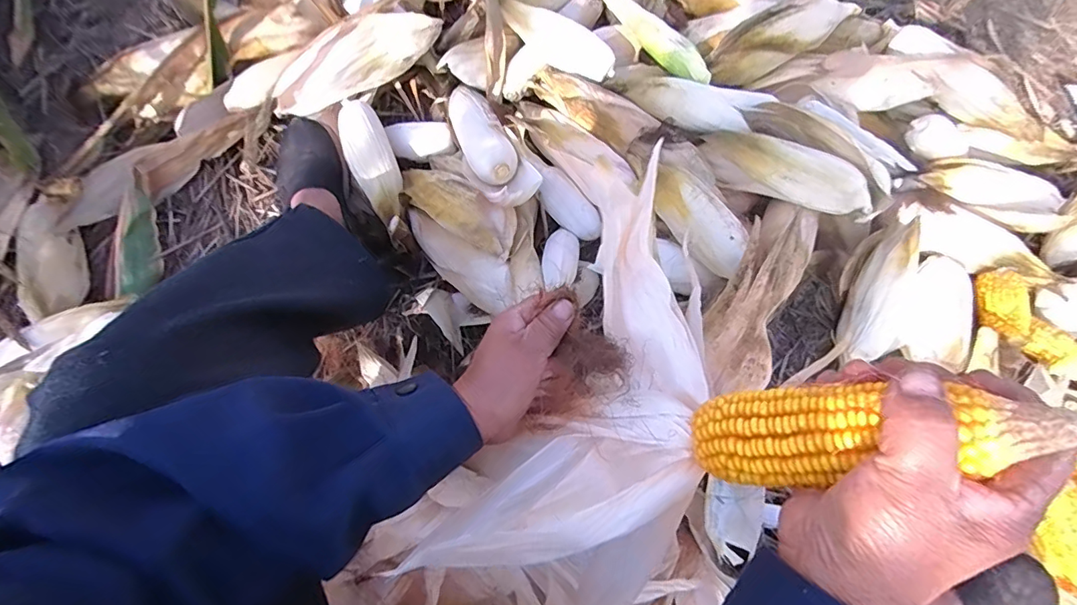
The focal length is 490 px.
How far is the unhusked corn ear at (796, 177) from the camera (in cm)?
59.7
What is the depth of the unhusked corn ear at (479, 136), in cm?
64.3
